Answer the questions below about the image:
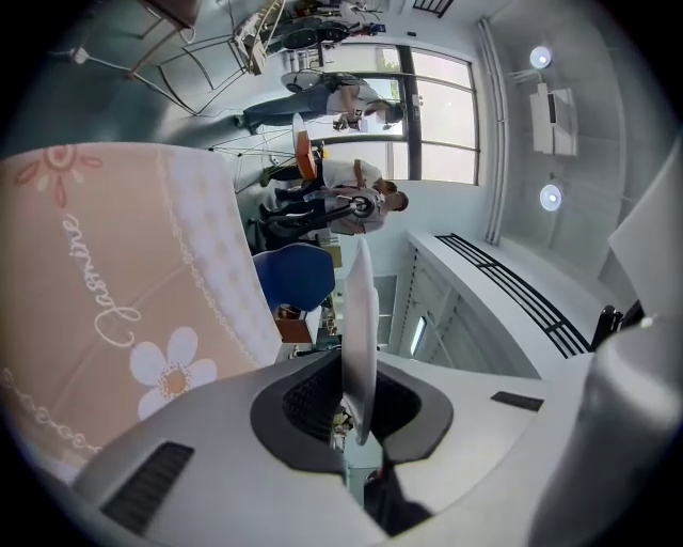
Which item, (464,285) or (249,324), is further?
(464,285)

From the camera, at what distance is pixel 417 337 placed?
282.9 centimetres

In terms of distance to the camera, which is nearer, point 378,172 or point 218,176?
point 218,176

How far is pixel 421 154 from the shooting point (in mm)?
2806

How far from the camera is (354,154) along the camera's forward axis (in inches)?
115.11

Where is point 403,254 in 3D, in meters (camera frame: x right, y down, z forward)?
(1.464, -0.425, 3.715)

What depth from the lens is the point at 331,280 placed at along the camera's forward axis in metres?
1.03

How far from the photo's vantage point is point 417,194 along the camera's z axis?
3.09 meters

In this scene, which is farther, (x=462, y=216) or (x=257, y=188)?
(x=462, y=216)

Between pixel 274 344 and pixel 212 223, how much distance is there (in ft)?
1.32

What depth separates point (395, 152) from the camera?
2869 millimetres

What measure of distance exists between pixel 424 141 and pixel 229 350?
14.201 feet

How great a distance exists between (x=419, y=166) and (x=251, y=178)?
10.971 ft

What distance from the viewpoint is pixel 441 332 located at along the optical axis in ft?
7.98

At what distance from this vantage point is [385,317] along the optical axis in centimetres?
468.2

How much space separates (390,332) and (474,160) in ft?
17.71

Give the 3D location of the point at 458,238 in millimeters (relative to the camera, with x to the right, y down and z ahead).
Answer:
(2650, -775, 3199)
